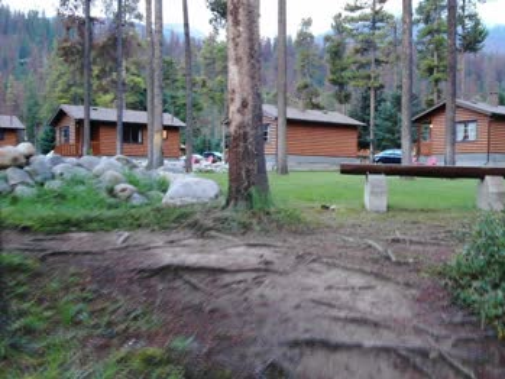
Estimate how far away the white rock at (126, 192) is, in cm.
958.6
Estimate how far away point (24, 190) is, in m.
9.309
